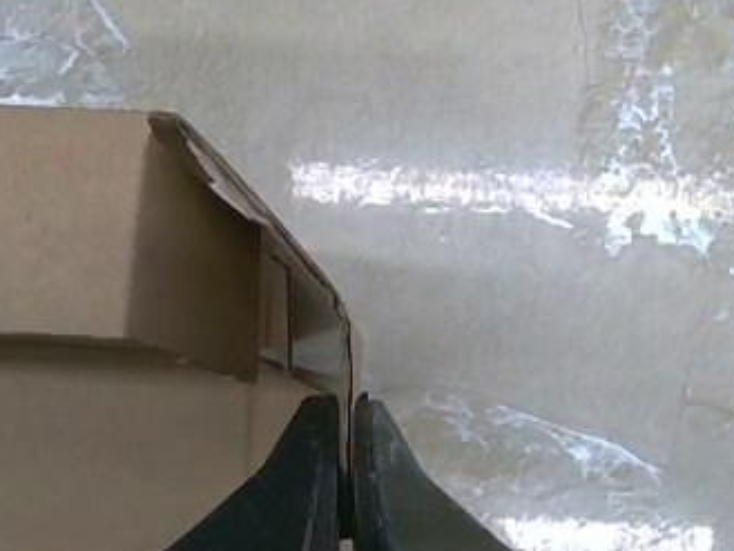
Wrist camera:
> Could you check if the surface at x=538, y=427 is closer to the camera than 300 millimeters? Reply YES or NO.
YES
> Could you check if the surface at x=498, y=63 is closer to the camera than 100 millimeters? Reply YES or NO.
NO
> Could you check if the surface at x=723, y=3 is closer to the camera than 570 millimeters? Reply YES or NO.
YES
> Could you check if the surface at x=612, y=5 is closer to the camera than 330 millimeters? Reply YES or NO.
YES
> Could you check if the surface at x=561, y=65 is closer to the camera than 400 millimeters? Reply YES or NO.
YES
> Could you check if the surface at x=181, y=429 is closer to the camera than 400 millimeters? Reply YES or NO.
YES
